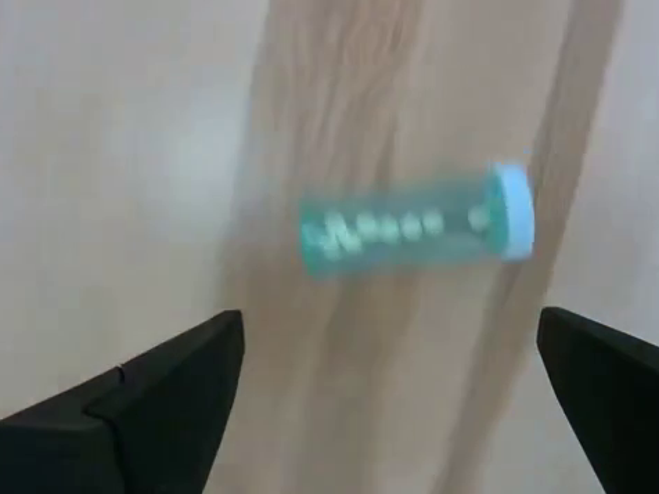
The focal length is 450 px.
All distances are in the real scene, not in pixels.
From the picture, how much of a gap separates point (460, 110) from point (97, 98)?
11.5cm

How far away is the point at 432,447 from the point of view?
0.481ft

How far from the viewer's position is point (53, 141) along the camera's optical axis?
0.147 meters

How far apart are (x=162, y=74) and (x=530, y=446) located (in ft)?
0.557

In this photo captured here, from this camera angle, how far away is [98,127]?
0.480 feet

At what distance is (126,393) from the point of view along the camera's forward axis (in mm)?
67

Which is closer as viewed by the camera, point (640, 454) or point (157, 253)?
point (640, 454)

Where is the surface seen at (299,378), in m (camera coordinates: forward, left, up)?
(0.148, 0.010, -0.043)

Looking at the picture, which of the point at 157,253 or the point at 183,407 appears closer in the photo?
the point at 183,407

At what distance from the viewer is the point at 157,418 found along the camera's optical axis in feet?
0.228

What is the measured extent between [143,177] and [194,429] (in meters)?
0.092

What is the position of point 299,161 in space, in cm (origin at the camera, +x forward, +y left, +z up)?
(14.3, 0.9, 2.7)

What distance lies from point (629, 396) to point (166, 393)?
78 mm

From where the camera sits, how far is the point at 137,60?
14.4 centimetres

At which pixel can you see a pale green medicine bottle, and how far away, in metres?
[414, 226], 0.141 metres

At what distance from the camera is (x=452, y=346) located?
0.144 meters

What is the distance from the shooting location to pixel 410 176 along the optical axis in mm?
141
